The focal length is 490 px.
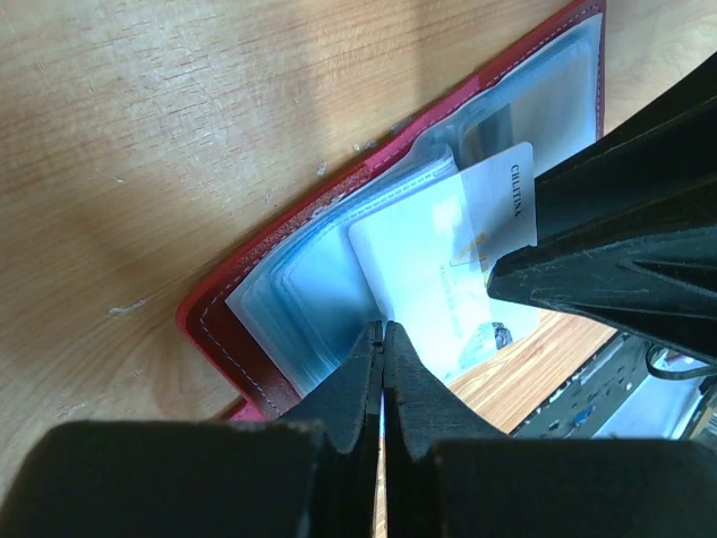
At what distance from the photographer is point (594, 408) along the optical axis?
14.20 inches

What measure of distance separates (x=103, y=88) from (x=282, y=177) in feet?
0.13

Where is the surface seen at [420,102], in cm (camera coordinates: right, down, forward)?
(1.7, -4.4, 12.8)

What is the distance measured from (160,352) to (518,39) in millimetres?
129

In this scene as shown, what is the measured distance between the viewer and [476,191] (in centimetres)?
13.2

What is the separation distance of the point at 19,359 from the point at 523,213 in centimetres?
12.7

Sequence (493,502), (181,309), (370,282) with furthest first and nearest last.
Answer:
(370,282) → (181,309) → (493,502)

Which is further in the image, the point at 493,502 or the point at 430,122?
the point at 430,122

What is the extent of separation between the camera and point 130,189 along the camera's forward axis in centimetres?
9.4

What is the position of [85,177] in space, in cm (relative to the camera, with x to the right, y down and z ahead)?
(-4.8, -1.6, 8.9)

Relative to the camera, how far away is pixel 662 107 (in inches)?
4.78

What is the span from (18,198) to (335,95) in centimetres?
6.5

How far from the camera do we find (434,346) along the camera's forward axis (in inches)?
6.29

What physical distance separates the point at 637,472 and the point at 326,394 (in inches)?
2.54

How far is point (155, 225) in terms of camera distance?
0.328ft

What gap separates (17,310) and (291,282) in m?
0.06

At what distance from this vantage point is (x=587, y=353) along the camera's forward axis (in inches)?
12.21

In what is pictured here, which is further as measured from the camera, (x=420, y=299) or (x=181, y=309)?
(x=420, y=299)

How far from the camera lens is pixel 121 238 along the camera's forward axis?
0.10 m

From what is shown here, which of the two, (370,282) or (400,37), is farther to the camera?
(370,282)

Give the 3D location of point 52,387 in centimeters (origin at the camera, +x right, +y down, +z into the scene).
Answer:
(-6.2, 2.4, 10.2)

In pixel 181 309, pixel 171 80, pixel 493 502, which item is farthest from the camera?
pixel 181 309

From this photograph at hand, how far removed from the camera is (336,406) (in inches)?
3.27
